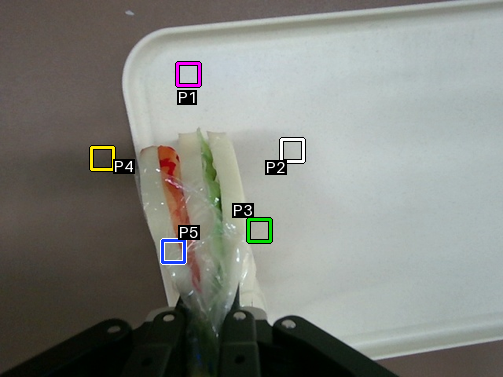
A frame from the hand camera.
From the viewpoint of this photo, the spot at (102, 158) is 8.3 in away.
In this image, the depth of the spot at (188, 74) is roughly 7.9 in.
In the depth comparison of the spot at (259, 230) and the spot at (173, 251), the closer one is the spot at (173, 251).
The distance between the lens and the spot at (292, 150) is 8.6 in.
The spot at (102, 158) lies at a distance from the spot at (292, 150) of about 5.2 in.
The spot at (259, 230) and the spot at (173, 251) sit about 4.2 in from each other.
